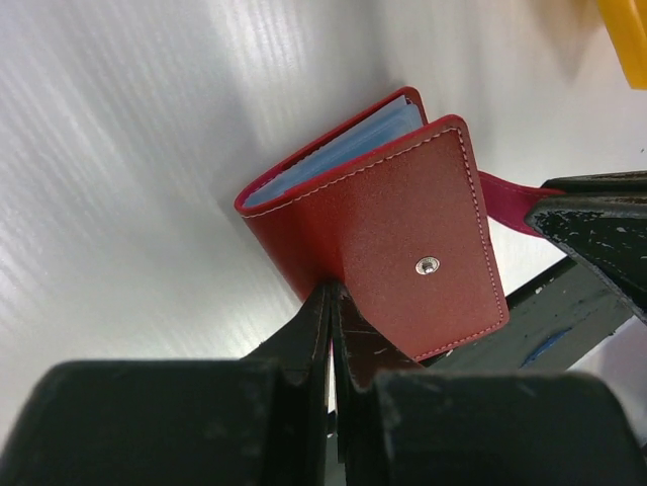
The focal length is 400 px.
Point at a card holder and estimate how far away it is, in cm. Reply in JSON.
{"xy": [389, 223], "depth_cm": 13.2}
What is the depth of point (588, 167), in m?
0.232
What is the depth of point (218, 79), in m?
0.117
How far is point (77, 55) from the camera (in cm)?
9.9
